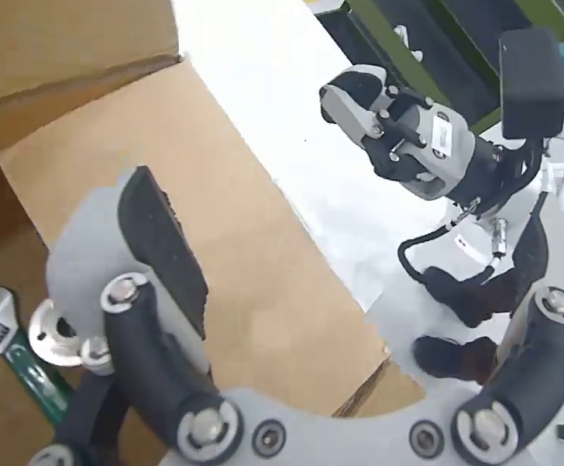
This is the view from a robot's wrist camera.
Of the pair the adjustable wrench @ [1, 340] and the point at [201, 221], the one farther out is the adjustable wrench @ [1, 340].
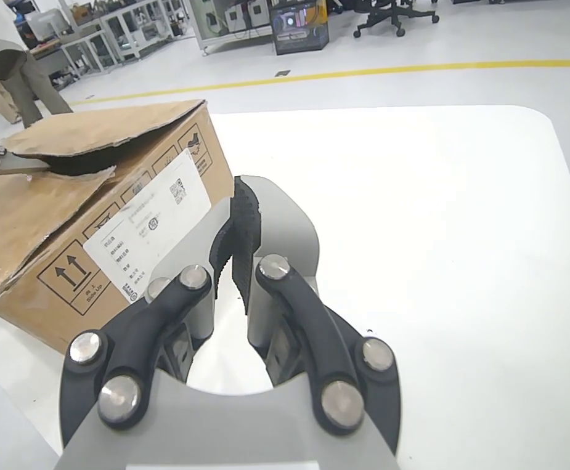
Of the pair the box @ [40, 212] and the white label @ [150, 231], the one farther out is the white label.
